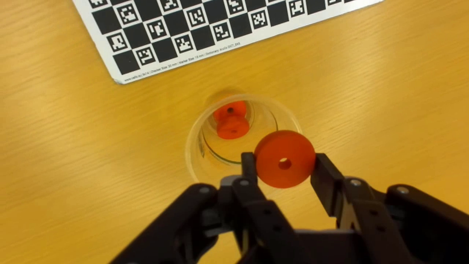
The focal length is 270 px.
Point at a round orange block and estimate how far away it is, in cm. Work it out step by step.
Pixel: (284, 152)
Endpoints: (281, 130), (289, 187)
Span in the image = sqrt((289 - 281)^2 + (187 - 130)^2) = 58 px
Actual span ≈ 3.6 cm
Depth = focal length * actual span / span in the image = 270 * 3.6 / 58 = 16.8 cm
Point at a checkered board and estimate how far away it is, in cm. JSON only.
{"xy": [154, 35], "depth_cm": 26.2}
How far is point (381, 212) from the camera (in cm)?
9.7
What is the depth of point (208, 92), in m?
0.299
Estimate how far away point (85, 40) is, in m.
0.263
